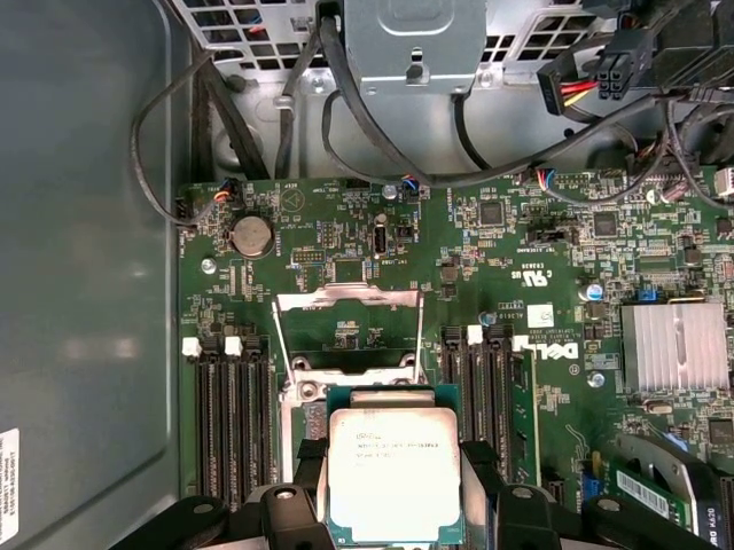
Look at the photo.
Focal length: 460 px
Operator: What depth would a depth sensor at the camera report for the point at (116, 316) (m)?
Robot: Roughly 0.182 metres.
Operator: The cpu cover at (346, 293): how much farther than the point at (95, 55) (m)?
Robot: Roughly 0.052 metres.
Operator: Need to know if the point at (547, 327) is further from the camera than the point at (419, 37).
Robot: Yep.
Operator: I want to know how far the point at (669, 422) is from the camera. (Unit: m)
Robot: Roughly 0.226 metres.
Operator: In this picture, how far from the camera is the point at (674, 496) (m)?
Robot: Roughly 0.161 metres.
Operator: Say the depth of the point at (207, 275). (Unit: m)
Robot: Roughly 0.234 metres.
